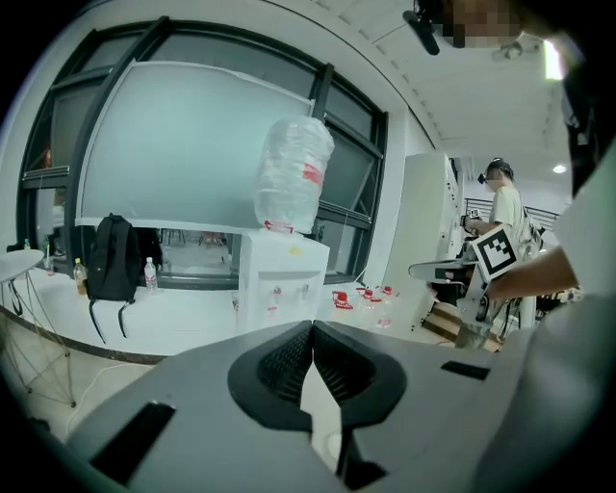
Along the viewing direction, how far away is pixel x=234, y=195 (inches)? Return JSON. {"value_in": 35.4}
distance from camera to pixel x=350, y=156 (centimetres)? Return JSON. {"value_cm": 131.9}
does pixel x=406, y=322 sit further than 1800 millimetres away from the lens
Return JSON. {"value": false}
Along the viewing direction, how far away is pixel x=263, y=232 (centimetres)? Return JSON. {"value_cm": 48.9}
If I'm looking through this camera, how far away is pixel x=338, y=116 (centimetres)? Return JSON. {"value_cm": 117.4}
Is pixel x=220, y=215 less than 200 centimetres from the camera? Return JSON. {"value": true}
